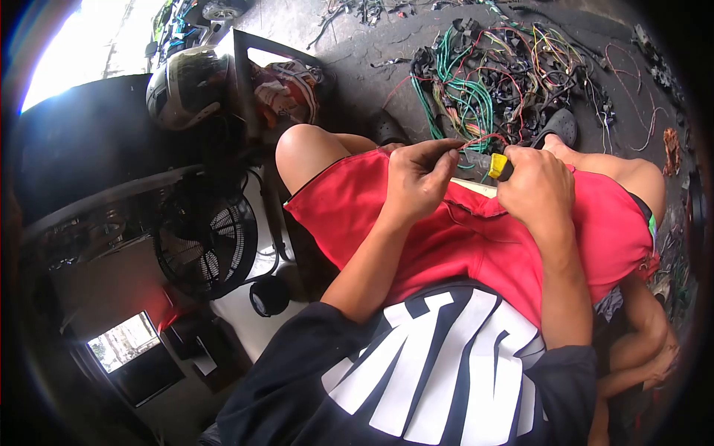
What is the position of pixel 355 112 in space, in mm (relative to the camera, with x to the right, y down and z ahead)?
(0, -452, 861)

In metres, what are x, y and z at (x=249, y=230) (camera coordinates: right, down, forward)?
(-0.537, 0.036, 1.086)

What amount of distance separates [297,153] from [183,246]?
31.84 inches

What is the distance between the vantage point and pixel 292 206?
0.315 m

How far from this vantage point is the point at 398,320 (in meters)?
0.303

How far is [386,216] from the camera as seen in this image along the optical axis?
0.265 metres

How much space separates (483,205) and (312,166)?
0.281 meters

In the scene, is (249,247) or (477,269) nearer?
(477,269)

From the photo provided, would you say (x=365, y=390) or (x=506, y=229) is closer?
(x=365, y=390)

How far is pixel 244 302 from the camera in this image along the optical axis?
6.830ft

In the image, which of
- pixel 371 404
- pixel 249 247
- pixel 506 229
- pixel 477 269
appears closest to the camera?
pixel 371 404

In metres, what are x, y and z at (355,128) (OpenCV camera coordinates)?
(0.003, -0.393, 0.888)

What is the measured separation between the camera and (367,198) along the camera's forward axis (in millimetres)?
322

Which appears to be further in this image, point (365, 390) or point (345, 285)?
point (345, 285)

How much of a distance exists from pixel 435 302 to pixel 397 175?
0.168 m

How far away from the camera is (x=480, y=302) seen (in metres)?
0.236

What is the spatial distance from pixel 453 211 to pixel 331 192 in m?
0.188

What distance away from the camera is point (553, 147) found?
0.426m

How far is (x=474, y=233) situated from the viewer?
31.9cm

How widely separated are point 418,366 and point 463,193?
27.3cm

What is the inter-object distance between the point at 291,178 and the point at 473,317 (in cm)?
32.6

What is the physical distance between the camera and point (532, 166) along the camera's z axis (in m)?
0.173

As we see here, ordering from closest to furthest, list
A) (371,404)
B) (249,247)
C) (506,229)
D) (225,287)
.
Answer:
(371,404), (506,229), (225,287), (249,247)
